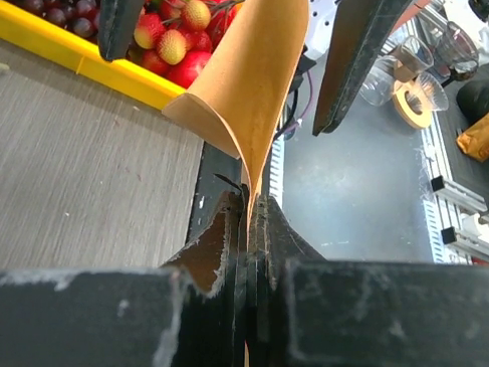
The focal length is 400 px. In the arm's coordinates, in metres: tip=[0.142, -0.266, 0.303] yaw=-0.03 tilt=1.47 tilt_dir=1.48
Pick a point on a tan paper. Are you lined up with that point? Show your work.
Tan paper: pixel (233, 105)
Going straight down, the gripper lands at: (83, 321)
Gap right in the image ≈ -0.025 m (measured parallel to the ground, though from here the point appears right of the landing spot)
Gap up in the image ≈ 0.012 m
Image right, in the arm's axes = (cos(yaw), sin(yaw)) = (cos(-0.03), sin(-0.03)) = (1.000, -0.030)
Image up, in the arm's axes = (-sin(yaw), cos(yaw)) = (0.030, 1.000)
Move = gap right * image right + gap up * image up = -0.025 * (1.000, -0.030) + 0.012 * (0.030, 1.000) = (-0.025, 0.013) m
New position = tip + move = (0.142, -0.266) + (-0.025, 0.013) = (0.117, -0.253) m
Distance to move = sqrt((-0.025)^2 + 0.013^2) = 0.028 m
Lined up (within 0.02 m)? 0.028 >= 0.02, so no
